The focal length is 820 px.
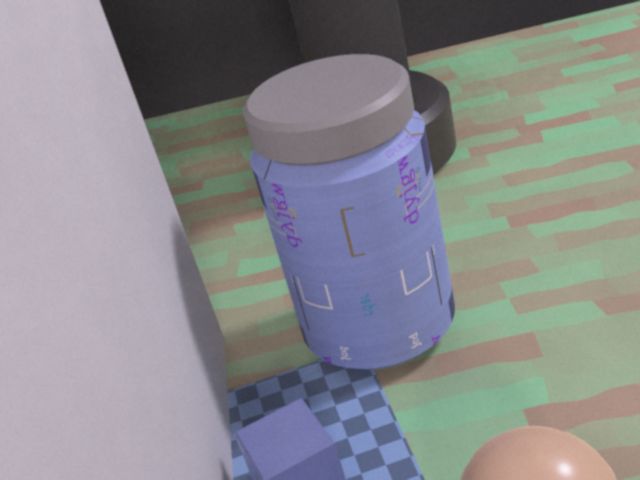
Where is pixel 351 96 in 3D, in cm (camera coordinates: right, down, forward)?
(1.0, -4.5, 25.9)

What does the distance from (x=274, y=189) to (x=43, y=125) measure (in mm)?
107

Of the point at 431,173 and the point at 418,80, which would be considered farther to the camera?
the point at 418,80

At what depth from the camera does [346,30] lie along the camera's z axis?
381 millimetres

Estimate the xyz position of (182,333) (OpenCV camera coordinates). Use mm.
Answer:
(-43, 29, 256)

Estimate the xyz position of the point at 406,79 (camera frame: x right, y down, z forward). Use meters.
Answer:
(0.028, -0.052, 0.264)

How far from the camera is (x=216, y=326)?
0.329 metres

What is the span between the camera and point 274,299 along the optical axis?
0.359m

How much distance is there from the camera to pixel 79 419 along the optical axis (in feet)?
0.472

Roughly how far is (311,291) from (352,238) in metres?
0.030

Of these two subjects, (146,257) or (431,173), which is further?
(431,173)

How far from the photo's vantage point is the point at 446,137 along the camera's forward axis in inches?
16.29

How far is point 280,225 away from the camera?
0.277 metres

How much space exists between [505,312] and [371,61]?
0.111m

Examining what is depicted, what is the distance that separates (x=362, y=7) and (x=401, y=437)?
0.201 meters

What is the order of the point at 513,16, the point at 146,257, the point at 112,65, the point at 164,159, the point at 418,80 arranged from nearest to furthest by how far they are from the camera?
the point at 146,257 < the point at 112,65 < the point at 418,80 < the point at 164,159 < the point at 513,16

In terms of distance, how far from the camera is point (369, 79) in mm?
267

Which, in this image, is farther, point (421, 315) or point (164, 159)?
point (164, 159)

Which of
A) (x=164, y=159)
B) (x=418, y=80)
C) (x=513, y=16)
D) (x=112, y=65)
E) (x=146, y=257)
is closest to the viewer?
(x=146, y=257)

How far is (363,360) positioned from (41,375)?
0.176m

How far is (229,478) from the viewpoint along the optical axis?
10.62 inches

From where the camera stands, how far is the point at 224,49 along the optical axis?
1.968ft

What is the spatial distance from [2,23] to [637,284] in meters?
0.247
